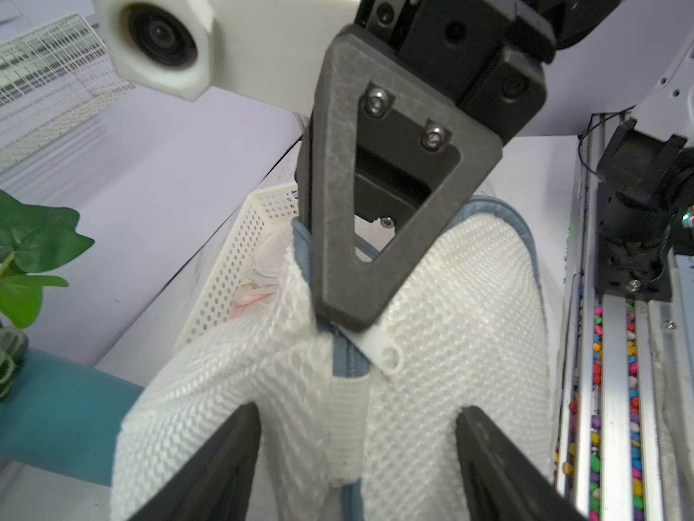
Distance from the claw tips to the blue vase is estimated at 13.3 in.
